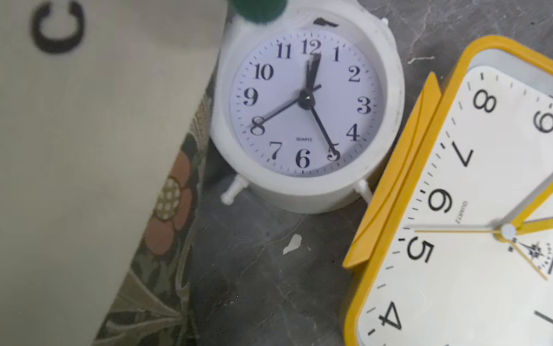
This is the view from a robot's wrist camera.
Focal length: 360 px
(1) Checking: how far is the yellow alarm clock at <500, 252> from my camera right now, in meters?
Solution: approximately 0.138 meters
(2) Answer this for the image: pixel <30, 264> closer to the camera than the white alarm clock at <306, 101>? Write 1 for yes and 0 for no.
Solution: 1
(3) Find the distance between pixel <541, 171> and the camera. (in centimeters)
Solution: approximately 14.3 centimeters
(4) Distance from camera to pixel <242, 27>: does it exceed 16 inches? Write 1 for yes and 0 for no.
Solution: 0
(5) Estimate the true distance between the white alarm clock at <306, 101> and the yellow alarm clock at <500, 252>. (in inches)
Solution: approximately 4.1 inches
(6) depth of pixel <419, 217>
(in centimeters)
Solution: approximately 14.7 centimeters
